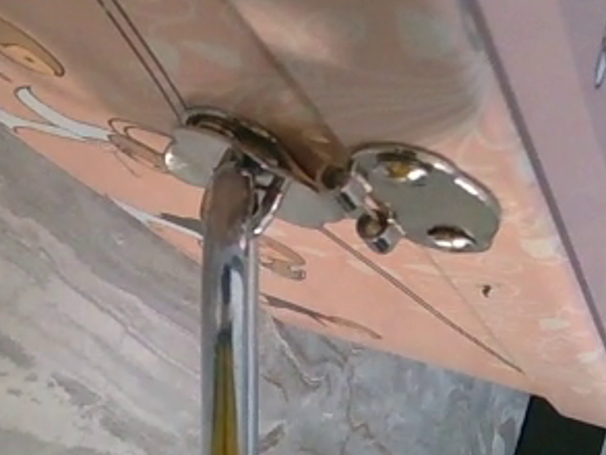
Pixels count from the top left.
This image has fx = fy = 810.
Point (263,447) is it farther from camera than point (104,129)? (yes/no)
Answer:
yes
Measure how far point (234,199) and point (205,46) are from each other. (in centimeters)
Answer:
About 1.4 centimeters apart.
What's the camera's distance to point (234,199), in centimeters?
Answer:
Roughly 7.4 centimeters.
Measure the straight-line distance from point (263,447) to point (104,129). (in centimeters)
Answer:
Just about 13.5 centimeters.
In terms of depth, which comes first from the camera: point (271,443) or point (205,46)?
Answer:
Should be point (205,46).
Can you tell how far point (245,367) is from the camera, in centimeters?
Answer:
The camera is 7.2 centimeters from point (245,367).
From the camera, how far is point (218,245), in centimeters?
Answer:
Maybe 7.1 centimeters.
